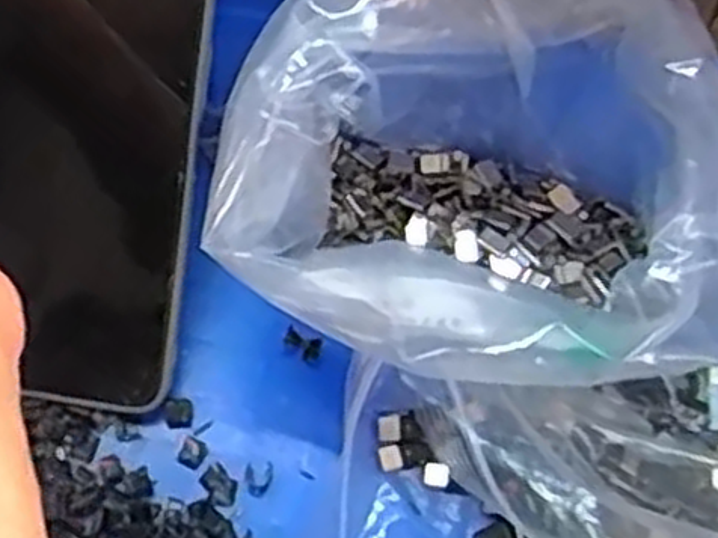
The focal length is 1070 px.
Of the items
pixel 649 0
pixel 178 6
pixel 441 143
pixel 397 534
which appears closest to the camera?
pixel 649 0

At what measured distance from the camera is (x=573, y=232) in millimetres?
378

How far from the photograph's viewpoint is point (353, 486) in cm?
35.4

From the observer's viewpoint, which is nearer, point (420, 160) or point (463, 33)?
point (463, 33)

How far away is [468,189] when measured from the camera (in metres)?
0.388

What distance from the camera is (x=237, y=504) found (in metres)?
0.348

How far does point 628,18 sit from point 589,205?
9.2 cm

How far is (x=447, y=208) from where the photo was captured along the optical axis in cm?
37.8

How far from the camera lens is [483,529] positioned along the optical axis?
0.347m

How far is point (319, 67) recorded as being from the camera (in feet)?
0.919

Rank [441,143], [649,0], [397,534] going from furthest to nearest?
[441,143]
[397,534]
[649,0]

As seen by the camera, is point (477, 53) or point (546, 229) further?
point (546, 229)

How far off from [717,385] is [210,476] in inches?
6.52

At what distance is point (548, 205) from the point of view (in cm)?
38.2

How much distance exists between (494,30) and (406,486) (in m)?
0.148

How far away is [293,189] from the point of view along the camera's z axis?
12.05 inches

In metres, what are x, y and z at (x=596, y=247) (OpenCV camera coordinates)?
(0.082, -0.008, 0.377)

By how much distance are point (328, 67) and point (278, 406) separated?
13.1 centimetres

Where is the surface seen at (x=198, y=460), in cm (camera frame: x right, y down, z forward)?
(-5.3, 6.3, 35.1)

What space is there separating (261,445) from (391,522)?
49 mm

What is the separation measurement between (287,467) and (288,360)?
0.121 ft

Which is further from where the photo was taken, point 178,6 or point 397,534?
point 178,6

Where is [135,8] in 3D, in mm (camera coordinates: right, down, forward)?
(-155, -181, 724)
